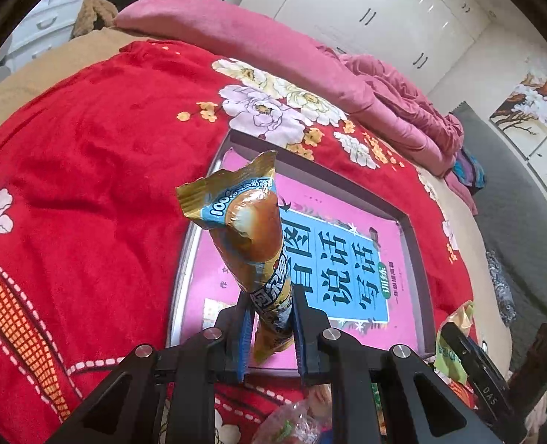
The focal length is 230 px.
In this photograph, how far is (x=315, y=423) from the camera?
11.6cm

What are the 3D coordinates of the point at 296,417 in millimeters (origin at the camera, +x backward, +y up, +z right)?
(-106, -126, 15)

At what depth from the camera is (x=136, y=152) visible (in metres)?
0.189

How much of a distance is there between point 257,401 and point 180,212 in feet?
0.538

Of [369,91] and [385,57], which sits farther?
[385,57]

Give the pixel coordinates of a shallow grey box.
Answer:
(410, 237)

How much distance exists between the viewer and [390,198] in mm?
376

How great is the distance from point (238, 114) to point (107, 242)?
242 millimetres

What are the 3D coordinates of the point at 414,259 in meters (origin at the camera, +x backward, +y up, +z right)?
(-0.297, -0.055, 0.214)

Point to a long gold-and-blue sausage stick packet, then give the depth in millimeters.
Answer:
[248, 233], 64 millimeters

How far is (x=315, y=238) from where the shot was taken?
0.246 m

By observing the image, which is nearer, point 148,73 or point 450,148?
point 148,73

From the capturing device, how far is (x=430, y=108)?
0.725 meters

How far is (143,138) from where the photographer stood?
0.665 feet

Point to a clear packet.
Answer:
[294, 429]

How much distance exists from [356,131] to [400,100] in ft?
1.232

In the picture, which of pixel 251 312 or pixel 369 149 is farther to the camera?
pixel 369 149

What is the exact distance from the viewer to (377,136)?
2.107 ft

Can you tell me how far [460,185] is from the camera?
1.080 metres

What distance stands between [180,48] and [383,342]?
616 mm
